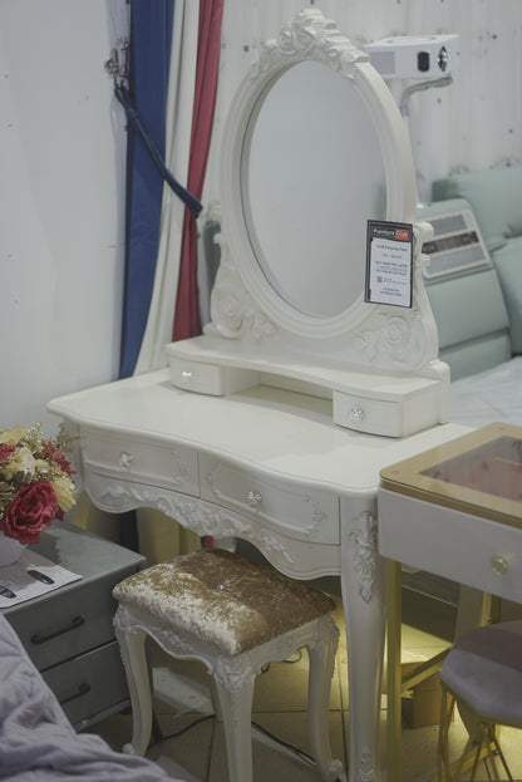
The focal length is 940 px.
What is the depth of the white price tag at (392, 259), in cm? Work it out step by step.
Opposite edges: (390, 221), (387, 306)
True size ~ 18.1 cm
Apparent size = sqrt((390 - 387)**2 + (306 - 221)**2) = 85 px
Distance = focal length * true size / apparent size = 940 * 18.1 / 85 = 200.2 cm
